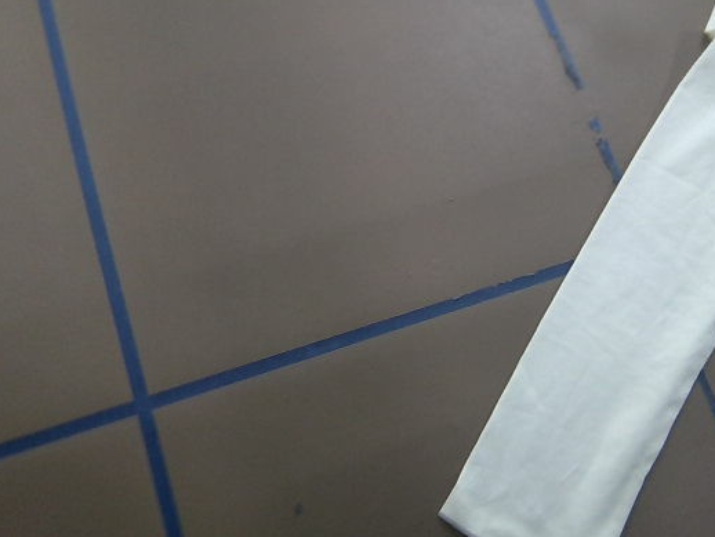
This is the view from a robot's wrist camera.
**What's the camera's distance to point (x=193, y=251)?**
47.4 cm

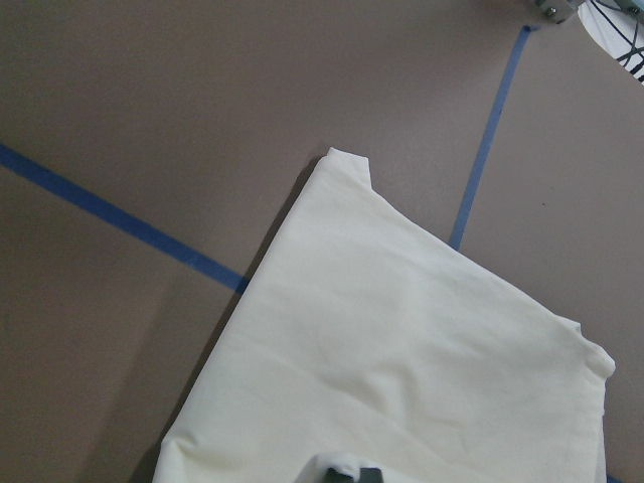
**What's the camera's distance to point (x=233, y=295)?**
25.9 cm

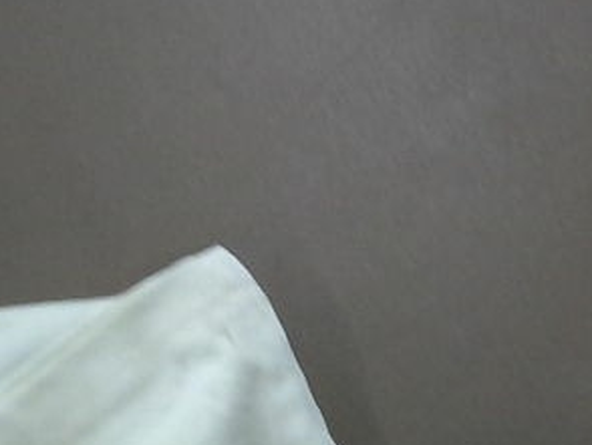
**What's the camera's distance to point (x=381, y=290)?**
23.4 cm

